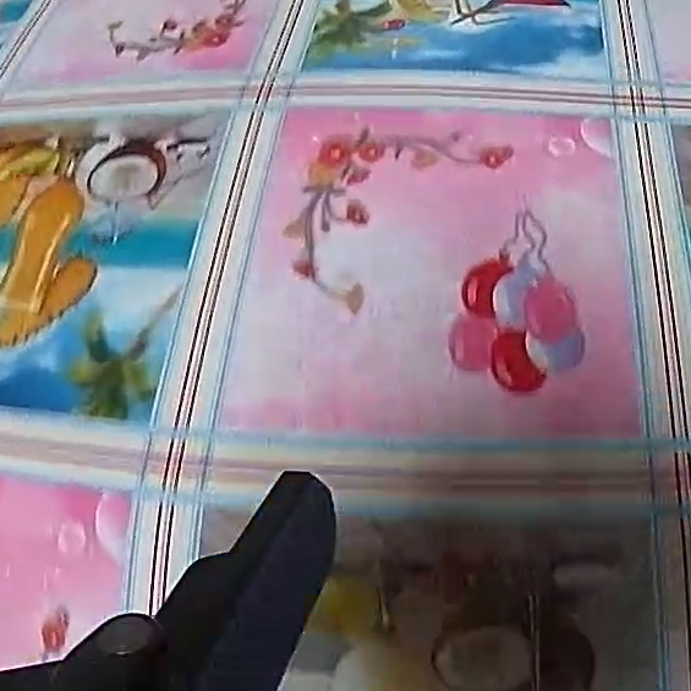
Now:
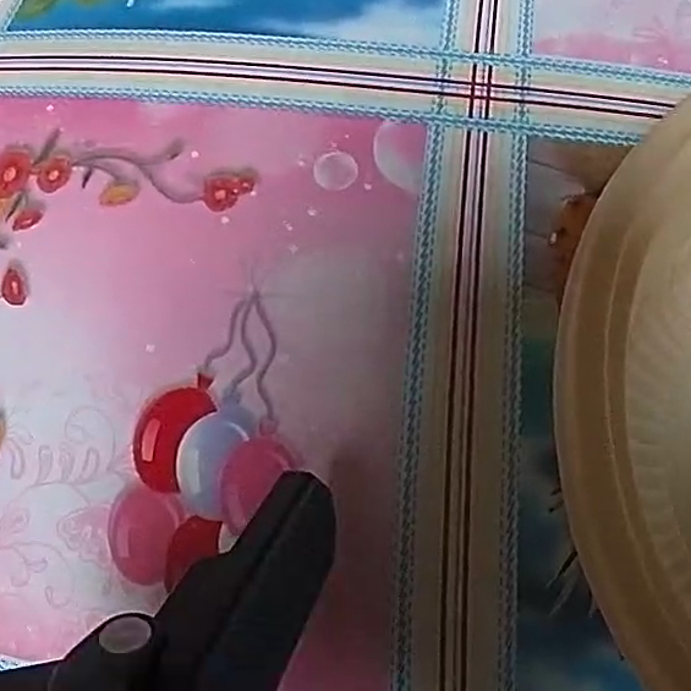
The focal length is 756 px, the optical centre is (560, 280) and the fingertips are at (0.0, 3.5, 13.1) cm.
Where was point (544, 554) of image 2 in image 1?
out of view
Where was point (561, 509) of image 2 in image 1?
out of view
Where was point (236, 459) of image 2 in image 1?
[532, 296]
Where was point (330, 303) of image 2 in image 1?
[573, 214]
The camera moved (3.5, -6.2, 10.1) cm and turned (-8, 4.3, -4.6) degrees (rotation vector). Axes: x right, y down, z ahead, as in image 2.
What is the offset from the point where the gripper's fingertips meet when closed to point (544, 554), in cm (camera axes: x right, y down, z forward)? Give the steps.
Match in image 1: out of view, so can't triangulate
Depth ≈ 13.3 cm
Right of the camera ≈ -0.3 cm
Down from the camera ≈ 5.1 cm
From the fingertips = (right, down, depth) − fingertips = (-0.3, 5.1, 13.3) − (0.0, 3.5, 13.1) = (-0.3, 1.6, 0.2) cm
Between the fingers? maybe
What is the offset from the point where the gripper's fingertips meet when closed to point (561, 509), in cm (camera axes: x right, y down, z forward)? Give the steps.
Match in image 1: out of view, so can't triangulate
Depth ≈ 13.7 cm
Right of the camera ≈ 0.0 cm
Down from the camera ≈ 4.3 cm
From the fingertips = (right, down, depth) − fingertips = (0.0, 4.3, 13.7) − (0.0, 3.5, 13.1) = (0.0, 0.8, 0.6) cm
Between the fingers? yes
